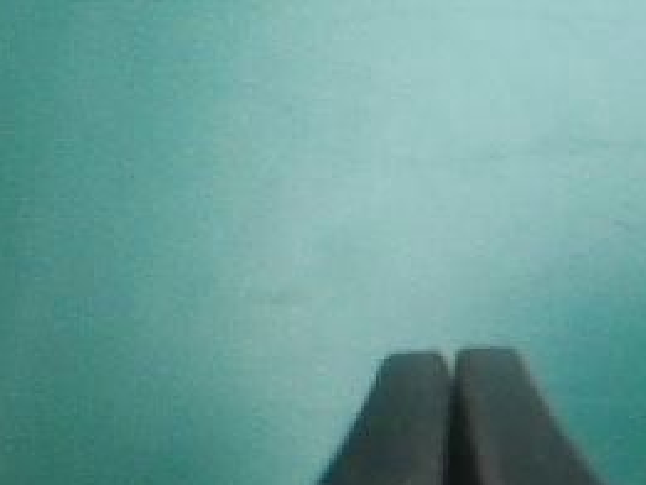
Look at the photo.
- depth at pixel (283, 154): 248 millimetres
- pixel (545, 21) z distance from camera: 261 millimetres
- pixel (501, 194) range from camera: 254 millimetres
- pixel (330, 142) depth estimate: 249 millimetres
- direct distance pixel (330, 142)–pixel (501, 194): 38 millimetres
- pixel (268, 364) camera distance: 242 millimetres
- dist pixel (263, 268) to pixel (268, 364): 19 millimetres
